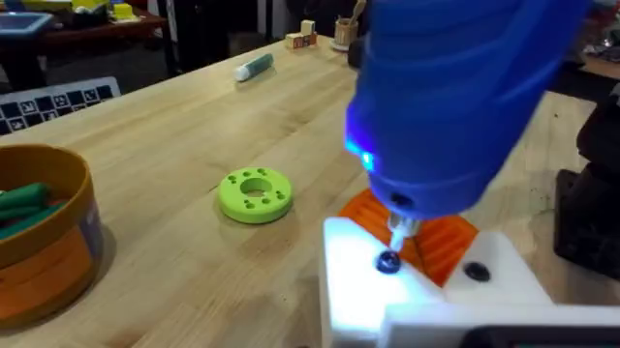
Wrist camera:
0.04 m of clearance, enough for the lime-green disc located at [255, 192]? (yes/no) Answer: no
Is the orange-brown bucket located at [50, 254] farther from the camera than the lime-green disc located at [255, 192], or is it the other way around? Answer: the lime-green disc
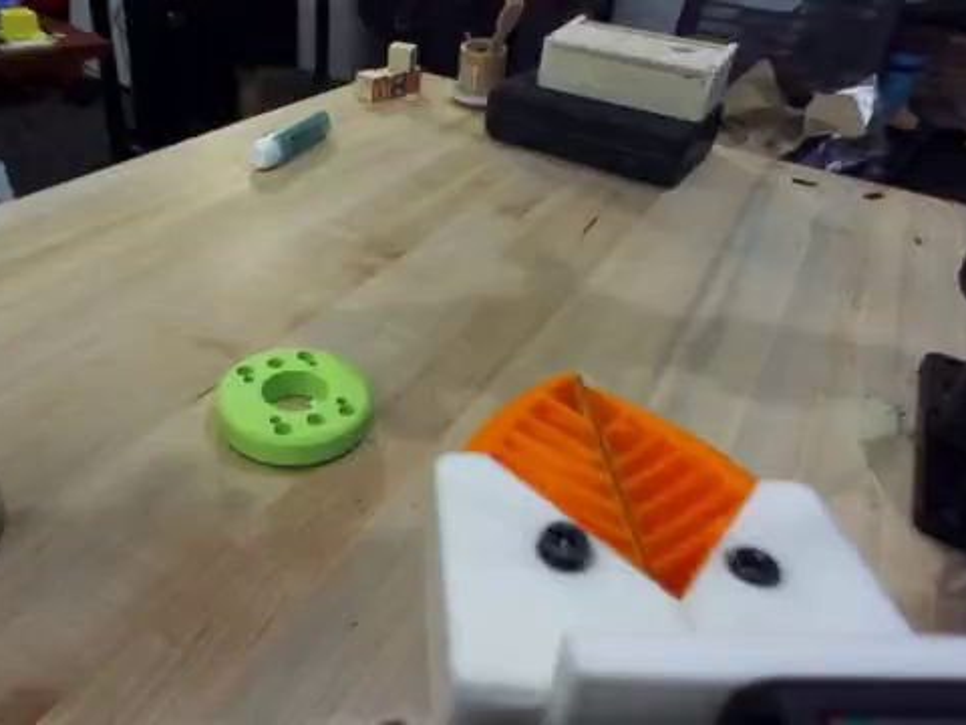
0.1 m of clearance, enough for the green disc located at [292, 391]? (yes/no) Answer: yes
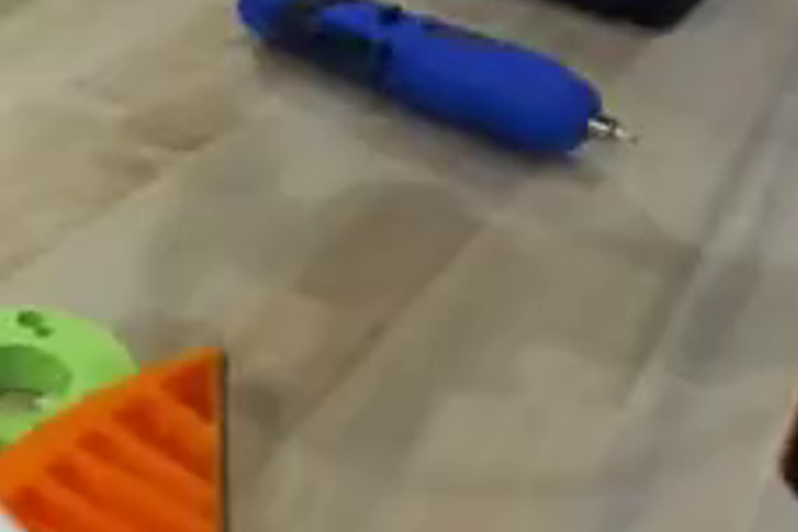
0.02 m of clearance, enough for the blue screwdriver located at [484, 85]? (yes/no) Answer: no
